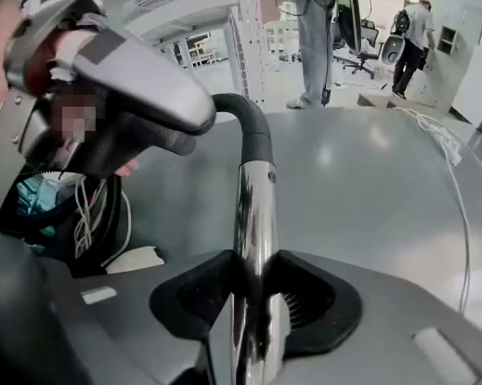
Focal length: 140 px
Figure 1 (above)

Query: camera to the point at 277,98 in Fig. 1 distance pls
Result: 119.4 centimetres from the camera.
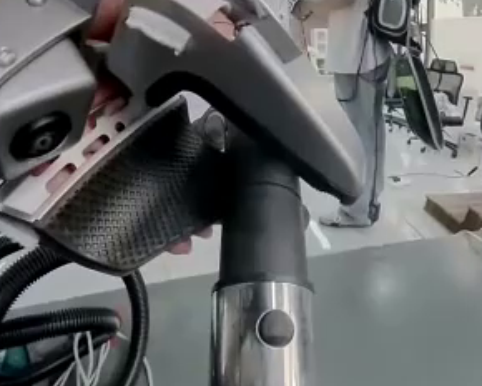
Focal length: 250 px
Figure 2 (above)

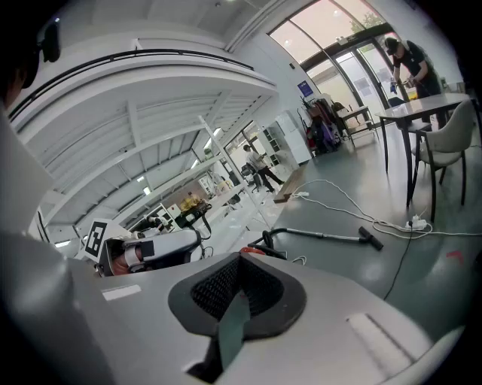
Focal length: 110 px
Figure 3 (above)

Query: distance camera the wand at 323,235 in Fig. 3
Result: About 90.8 centimetres from the camera.
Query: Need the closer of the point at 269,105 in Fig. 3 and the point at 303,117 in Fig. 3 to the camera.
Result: The point at 303,117 in Fig. 3 sits closer.
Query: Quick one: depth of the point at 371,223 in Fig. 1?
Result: Close to 18.8 centimetres.
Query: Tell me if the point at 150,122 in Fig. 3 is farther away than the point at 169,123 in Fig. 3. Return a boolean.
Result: False
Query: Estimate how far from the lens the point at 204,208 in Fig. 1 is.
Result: About 27.8 centimetres.
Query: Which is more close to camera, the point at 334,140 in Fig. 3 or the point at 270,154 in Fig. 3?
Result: The nearer one is the point at 334,140 in Fig. 3.
